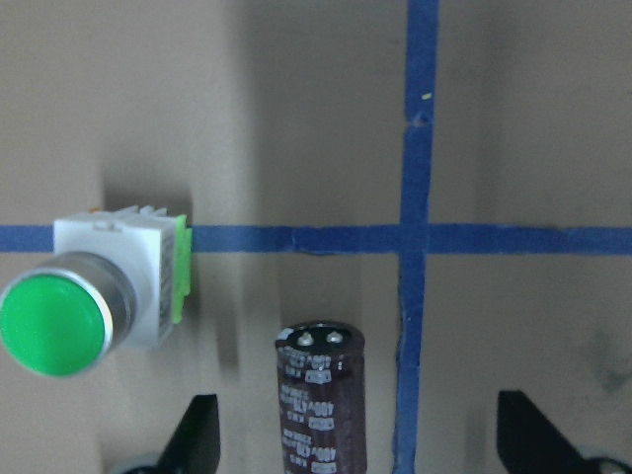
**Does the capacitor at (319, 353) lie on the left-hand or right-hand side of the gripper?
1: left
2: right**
1

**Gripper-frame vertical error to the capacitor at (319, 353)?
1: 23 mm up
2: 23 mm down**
1

